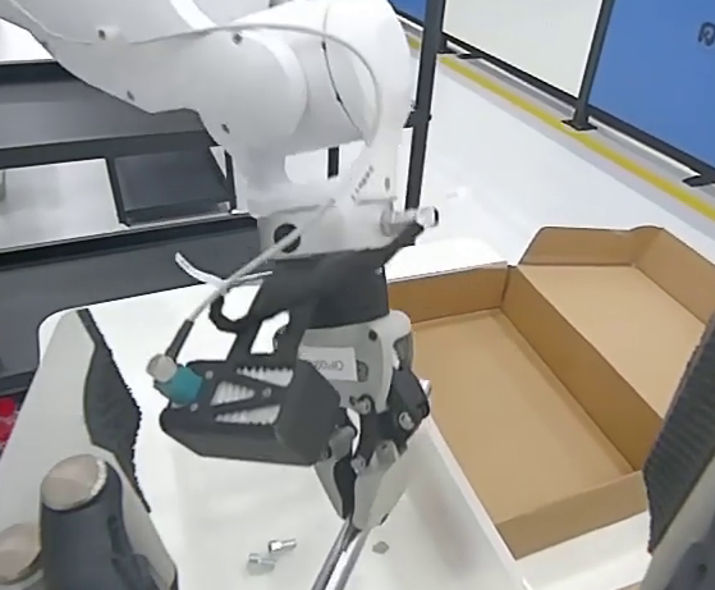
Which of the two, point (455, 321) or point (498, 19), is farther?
point (498, 19)

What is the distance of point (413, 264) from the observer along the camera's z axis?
0.80m

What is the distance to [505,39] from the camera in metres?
2.81

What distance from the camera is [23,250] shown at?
3.330 ft

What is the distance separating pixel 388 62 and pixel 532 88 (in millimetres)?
2843

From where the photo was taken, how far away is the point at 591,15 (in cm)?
233.8

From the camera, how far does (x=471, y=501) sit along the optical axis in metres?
0.43

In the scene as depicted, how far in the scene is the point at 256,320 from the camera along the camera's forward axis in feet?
0.94

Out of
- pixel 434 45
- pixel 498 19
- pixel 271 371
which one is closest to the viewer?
pixel 271 371

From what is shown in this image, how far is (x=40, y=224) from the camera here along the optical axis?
172.3 cm

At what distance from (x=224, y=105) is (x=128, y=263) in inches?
31.24

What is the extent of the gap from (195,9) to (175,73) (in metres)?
0.03

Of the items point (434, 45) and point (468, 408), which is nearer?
point (468, 408)

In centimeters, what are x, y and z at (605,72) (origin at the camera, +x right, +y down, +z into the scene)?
(100.3, -88.3, 236.0)

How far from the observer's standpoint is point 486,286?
73.3cm

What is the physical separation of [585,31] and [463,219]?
1.15 metres

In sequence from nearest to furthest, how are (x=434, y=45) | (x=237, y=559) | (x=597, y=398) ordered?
(x=237, y=559) < (x=597, y=398) < (x=434, y=45)

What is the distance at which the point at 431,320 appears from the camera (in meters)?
0.72

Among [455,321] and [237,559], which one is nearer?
[237,559]

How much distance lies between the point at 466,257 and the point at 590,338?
23.2 cm

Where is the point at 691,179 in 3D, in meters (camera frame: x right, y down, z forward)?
(1.246, -0.408, 2.165)

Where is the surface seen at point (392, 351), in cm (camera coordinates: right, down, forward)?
(1.9, 3.2, 33.4)

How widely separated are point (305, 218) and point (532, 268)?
482 mm
